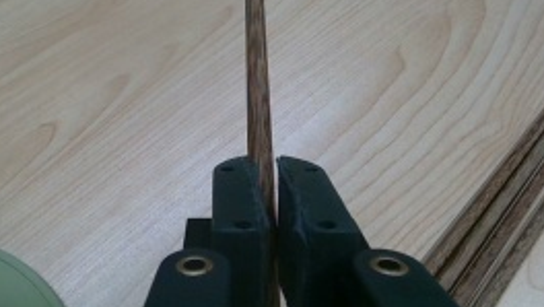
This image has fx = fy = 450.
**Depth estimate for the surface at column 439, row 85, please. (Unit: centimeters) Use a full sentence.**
The z-distance from the camera to the surface at column 439, row 85 is 26.9 centimeters.

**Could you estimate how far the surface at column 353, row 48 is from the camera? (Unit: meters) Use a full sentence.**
The camera sees the surface at column 353, row 48 at a depth of 0.279 meters.

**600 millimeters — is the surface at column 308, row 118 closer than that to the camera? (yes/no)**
Yes.

